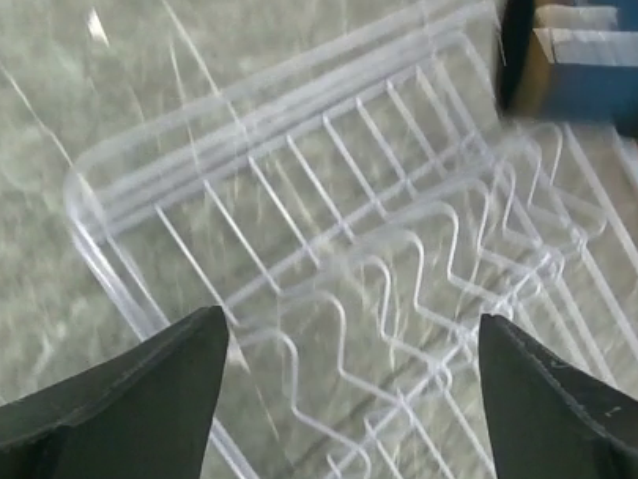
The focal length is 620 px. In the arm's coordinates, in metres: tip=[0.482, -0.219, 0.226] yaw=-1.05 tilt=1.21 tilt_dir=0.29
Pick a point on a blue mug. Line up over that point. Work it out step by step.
Blue mug: at (610, 32)
Where the gripper would land: (160, 375)
Error right in the picture ≈ 0.075 m
Error up in the picture ≈ 0.094 m
Picture right, in the arm's axes = (cos(yaw), sin(yaw)) = (cos(-1.05), sin(-1.05)) = (0.498, -0.867)
Picture up, in the arm's axes = (-sin(yaw), cos(yaw)) = (0.867, 0.498)
Move = error right · picture right + error up · picture up = 0.075 · (0.498, -0.867) + 0.094 · (0.867, 0.498) = (0.119, -0.018) m
Goal = tip + move = (0.482, -0.219) + (0.119, -0.018) = (0.601, -0.237) m
Distance to move = √(0.119² + (-0.018)²) = 0.120 m
Already lined up (within 0.02 m)? 0.120 ≥ 0.02, so no
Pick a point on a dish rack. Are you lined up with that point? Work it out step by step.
Dish rack: at (348, 200)
Where the gripper would land: (160, 375)
Error right in the picture ≈ 0.111 m
Error up in the picture ≈ 0.119 m
Picture right, in the arm's axes = (cos(yaw), sin(yaw)) = (cos(-1.05), sin(-1.05)) = (0.498, -0.867)
Picture up, in the arm's axes = (-sin(yaw), cos(yaw)) = (0.867, 0.498)
Move = error right · picture right + error up · picture up = 0.111 · (0.498, -0.867) + 0.119 · (0.867, 0.498) = (0.158, -0.037) m
Goal = tip + move = (0.482, -0.219) + (0.158, -0.037) = (0.640, -0.256) m
Distance to move = √(0.158² + (-0.037)²) = 0.162 m
Lined up (within 0.02 m)? 0.162 ≥ 0.02, so no
